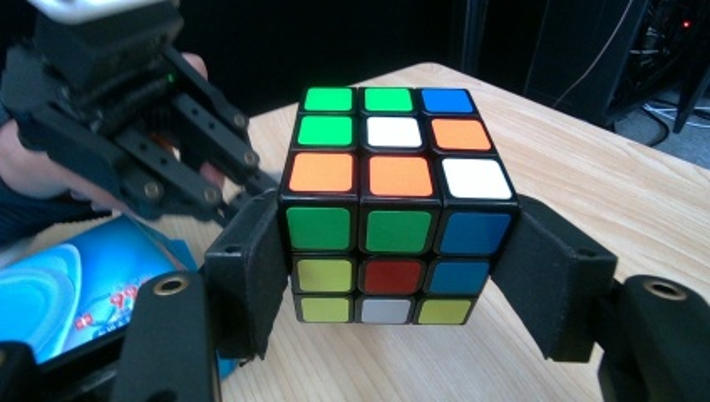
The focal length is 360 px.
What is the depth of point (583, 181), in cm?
32.4
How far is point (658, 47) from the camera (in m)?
1.409
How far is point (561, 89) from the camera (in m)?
1.459
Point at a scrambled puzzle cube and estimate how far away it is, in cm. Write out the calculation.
Position in the image: (397, 198)
Opposite edges: (280, 206), (516, 206)
Size in the image = 516 - 280 = 236 px
Actual size ≈ 4.8 cm
Depth = focal length × actual size / size in the image = 360 × 4.8 / 236 = 7.3 cm
